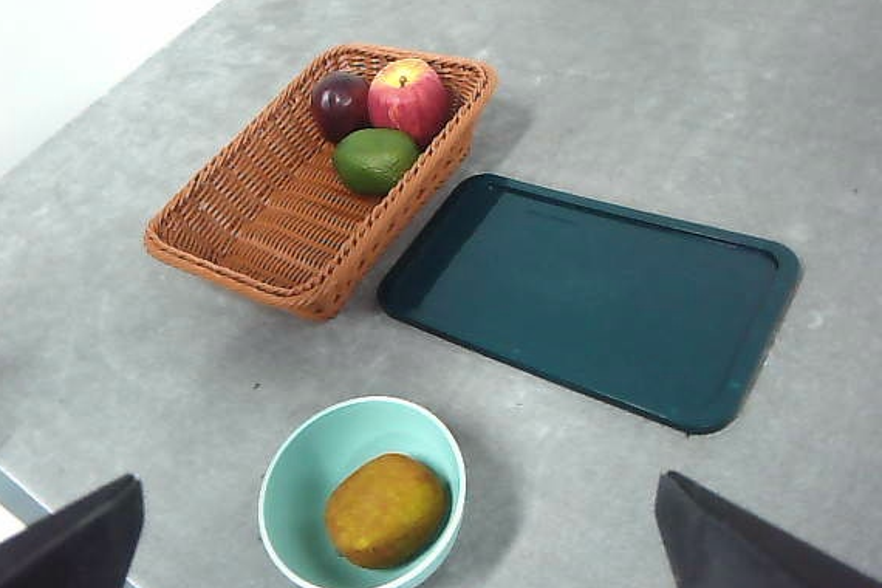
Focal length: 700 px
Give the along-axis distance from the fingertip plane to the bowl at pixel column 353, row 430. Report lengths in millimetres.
Estimated 299 millimetres.
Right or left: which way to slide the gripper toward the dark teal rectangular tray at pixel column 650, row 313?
Looks like right.
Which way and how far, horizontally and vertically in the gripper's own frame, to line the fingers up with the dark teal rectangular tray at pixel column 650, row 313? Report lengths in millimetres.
Shift 171 millimetres to the right and 92 millimetres down.
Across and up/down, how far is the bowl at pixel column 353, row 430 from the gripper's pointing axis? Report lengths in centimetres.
In the gripper's own frame, pointing the fingers straight at the bowl at pixel column 353, row 430 calls for a shift of 3.0 centimetres to the left and 15.8 centimetres down.
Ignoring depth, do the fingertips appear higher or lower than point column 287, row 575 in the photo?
The fingertips are higher in the photo.
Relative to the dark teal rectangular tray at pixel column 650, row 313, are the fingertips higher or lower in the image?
In the image, the fingertips appear lower than the dark teal rectangular tray at pixel column 650, row 313.
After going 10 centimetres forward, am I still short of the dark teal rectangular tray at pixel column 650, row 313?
yes
